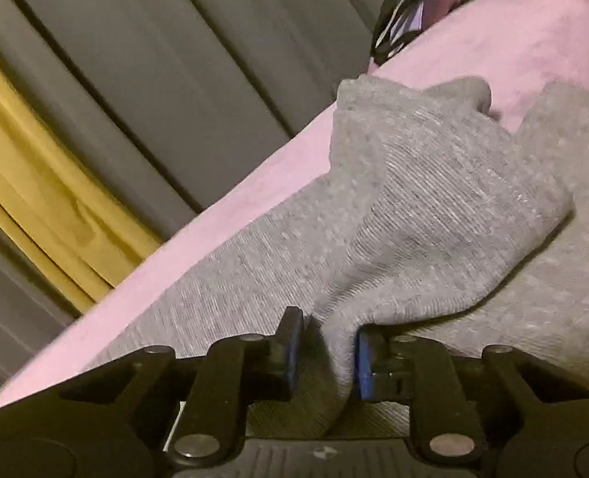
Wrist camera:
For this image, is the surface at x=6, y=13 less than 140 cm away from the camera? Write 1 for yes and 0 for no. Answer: 1
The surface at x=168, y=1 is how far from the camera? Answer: 82.1 cm
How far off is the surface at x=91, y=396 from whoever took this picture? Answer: 7.4 cm
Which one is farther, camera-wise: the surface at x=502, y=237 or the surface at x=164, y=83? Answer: The surface at x=164, y=83
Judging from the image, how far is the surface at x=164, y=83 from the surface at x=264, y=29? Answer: 26.6 cm
